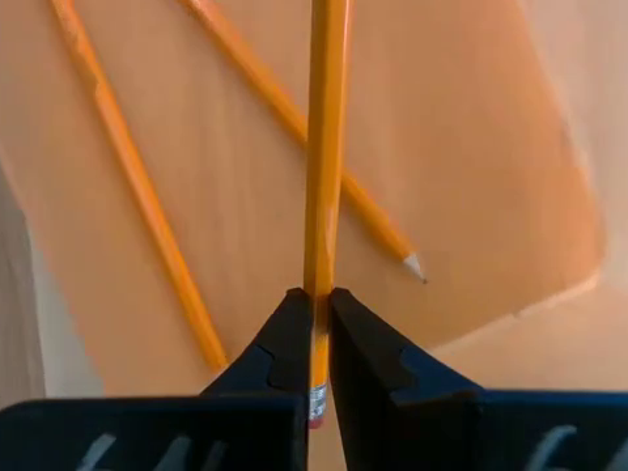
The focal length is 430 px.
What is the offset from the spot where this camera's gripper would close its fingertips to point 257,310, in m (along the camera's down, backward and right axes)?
(0.009, -0.048, -0.024)

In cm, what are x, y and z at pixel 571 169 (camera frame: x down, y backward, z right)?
(-2.5, -16.8, 9.7)

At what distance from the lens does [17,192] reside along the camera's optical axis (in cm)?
14.6

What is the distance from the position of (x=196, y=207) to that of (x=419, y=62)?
9.7 cm

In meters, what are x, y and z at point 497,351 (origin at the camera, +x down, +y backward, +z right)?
(0.045, -0.172, 0.072)

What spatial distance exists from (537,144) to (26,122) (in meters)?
0.19

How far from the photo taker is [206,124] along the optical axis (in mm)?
150

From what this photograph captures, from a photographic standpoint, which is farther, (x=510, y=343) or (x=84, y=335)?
(x=510, y=343)

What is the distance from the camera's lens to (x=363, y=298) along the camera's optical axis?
6.34 inches

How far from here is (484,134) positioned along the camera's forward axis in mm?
163

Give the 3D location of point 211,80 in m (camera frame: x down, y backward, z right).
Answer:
(-0.056, -0.150, -0.037)

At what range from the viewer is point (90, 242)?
5.92 inches

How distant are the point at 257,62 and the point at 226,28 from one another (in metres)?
0.02

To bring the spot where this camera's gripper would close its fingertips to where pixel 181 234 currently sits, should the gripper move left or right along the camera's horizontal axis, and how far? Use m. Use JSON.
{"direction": "left", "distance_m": 0.051}

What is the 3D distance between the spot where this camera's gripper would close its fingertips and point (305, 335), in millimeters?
31

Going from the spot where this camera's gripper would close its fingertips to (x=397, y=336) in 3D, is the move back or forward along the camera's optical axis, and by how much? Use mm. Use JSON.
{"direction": "back", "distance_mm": 29}

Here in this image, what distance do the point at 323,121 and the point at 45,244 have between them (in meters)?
0.12

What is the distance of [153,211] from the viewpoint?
0.15 meters

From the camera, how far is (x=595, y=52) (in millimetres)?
166

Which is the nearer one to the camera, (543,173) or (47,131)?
(47,131)

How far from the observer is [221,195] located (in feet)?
0.50

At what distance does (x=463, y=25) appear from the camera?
0.16 metres

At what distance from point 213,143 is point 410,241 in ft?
0.27

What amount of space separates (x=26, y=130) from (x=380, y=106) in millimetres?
129
